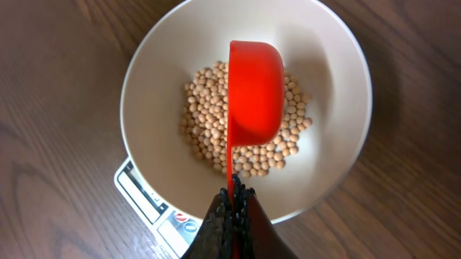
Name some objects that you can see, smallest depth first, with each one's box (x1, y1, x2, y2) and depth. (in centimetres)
white bowl: [121, 0, 372, 222]; 16.9 cm
white digital scale: [114, 158, 202, 258]; 23.7 cm

